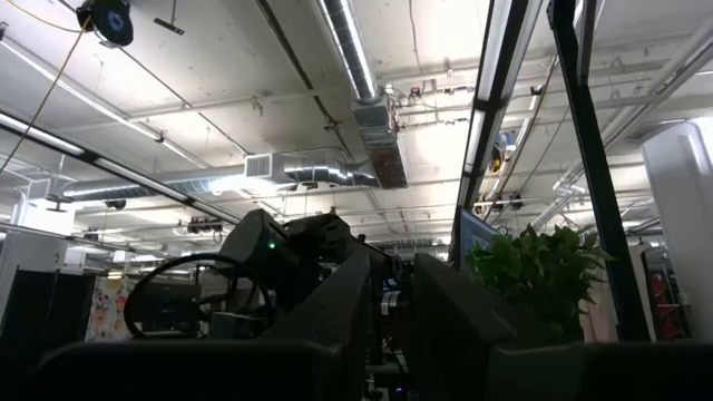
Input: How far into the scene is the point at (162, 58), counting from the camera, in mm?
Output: Looks like 2722 mm.
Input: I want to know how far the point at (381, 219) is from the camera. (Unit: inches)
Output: It's roughly 217.6 in from the lens.
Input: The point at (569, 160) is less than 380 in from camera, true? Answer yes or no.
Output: Yes.
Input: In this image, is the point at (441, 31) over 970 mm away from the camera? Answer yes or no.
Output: Yes.
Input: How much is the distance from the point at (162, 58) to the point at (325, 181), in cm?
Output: My estimate is 188.6 cm.
